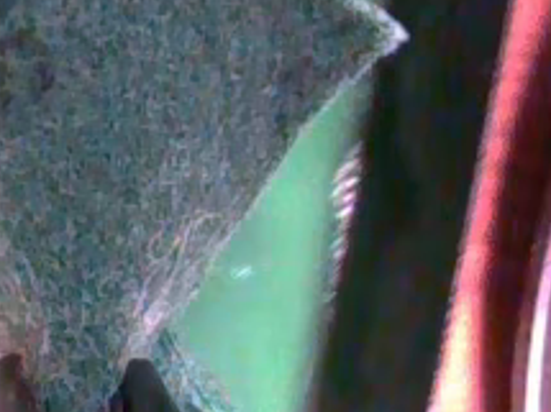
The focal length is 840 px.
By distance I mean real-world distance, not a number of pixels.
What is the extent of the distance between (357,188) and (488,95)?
4.1cm

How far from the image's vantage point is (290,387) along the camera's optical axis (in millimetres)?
196

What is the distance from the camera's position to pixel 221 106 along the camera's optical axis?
0.09 m

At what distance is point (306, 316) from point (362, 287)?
0.01 metres

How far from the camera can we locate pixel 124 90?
0.09 metres

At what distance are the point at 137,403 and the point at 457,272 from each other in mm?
91

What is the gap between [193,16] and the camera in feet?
0.29

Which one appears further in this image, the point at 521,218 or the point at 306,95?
the point at 521,218

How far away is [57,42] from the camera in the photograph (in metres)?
0.08

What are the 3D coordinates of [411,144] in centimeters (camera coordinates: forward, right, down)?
(17.5, 2.6, -1.3)

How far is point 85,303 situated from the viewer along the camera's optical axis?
0.273ft

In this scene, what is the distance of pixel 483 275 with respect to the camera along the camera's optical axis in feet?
0.69

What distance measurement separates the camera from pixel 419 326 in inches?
6.63

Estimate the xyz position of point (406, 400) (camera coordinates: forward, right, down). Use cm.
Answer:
(17.0, 2.3, 3.6)

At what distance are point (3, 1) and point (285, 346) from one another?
0.12m

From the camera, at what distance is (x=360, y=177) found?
0.619 ft

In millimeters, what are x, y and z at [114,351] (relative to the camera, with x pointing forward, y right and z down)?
(83, -16, 15)

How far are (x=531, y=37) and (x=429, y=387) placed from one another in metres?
0.09

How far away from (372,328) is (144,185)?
103 millimetres
